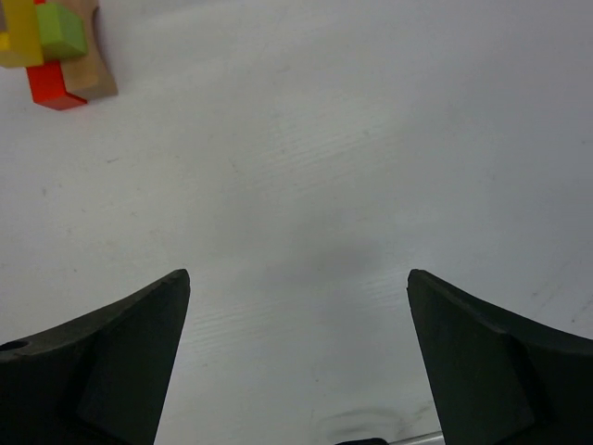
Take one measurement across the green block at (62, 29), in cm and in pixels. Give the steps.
True size ≈ 2.7 cm
Opposite edges: (40, 33), (82, 27)
Size in the image = √((82 − 40)² + (33 − 27)²) = 42 px
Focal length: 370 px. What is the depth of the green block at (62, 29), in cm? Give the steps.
Distance from the camera = focal length × true size ÷ size in the image = 370 × 2.7 ÷ 42 = 23.8 cm
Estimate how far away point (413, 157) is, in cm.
25.5
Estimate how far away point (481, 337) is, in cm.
9.0
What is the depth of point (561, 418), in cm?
6.5
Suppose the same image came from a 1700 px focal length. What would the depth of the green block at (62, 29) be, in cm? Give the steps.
Distance from the camera = focal length × true size ÷ size in the image = 1700 × 2.7 ÷ 42 = 109.3 cm
